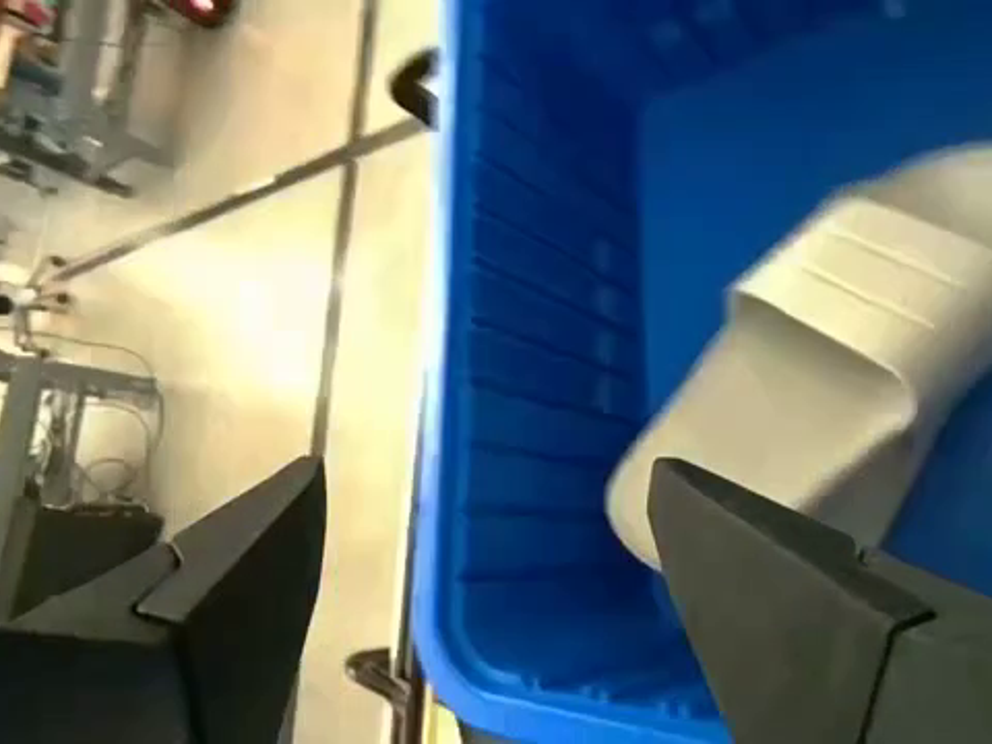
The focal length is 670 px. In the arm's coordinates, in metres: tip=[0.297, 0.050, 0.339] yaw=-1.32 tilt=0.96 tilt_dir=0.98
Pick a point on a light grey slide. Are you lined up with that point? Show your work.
Light grey slide: pixel (852, 393)
Going straight down, the gripper lands at: (920, 558)
Error right in the image ≈ 0.002 m
Error up in the image ≈ 0.071 m
Image right, in the arm's axes = (cos(yaw), sin(yaw)) = (cos(-1.32), sin(-1.32)) = (0.248, -0.969)
Image up, in the arm's axes = (-sin(yaw), cos(yaw)) = (0.969, 0.248)
Move = error right · image right + error up · image up = 0.002 · (0.248, -0.969) + 0.071 · (0.969, 0.248) = (0.069, 0.016) m
New position = tip + move = (0.297, 0.050) + (0.069, 0.016) = (0.366, 0.066) m
Length of the move = √(0.069² + 0.016²) = 0.071 m
Lined up (within 0.02 m)? 0.071 ≥ 0.02, so no
